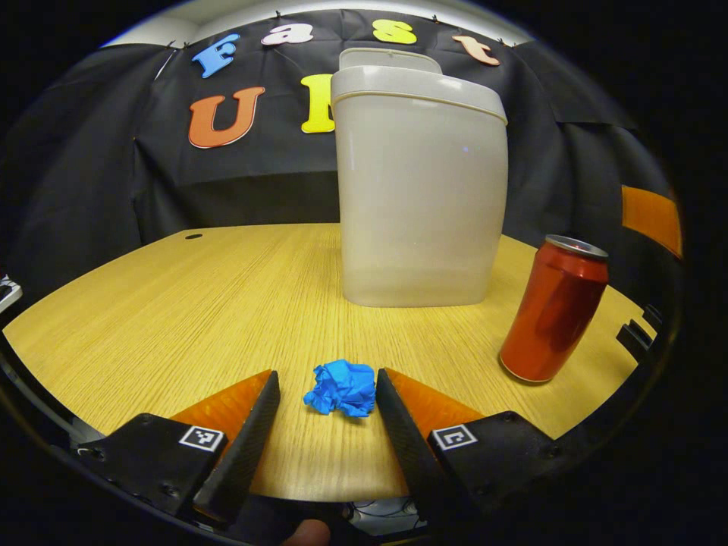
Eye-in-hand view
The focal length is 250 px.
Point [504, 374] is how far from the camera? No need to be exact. 16cm
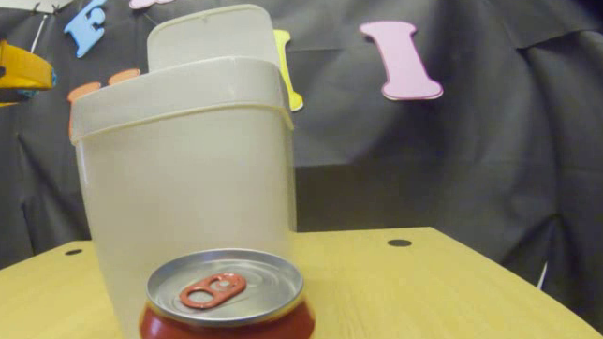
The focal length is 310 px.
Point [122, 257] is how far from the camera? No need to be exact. 22cm
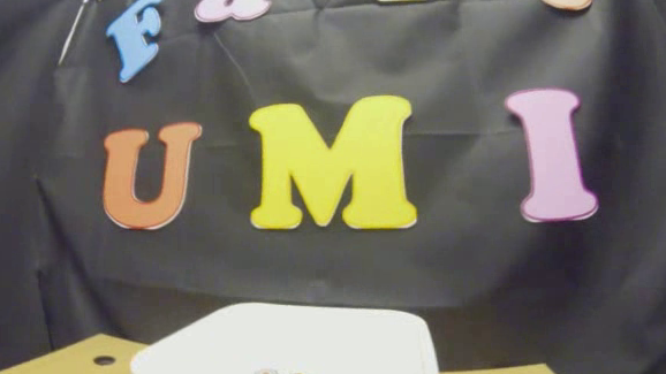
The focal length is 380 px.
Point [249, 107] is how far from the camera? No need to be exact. 82cm
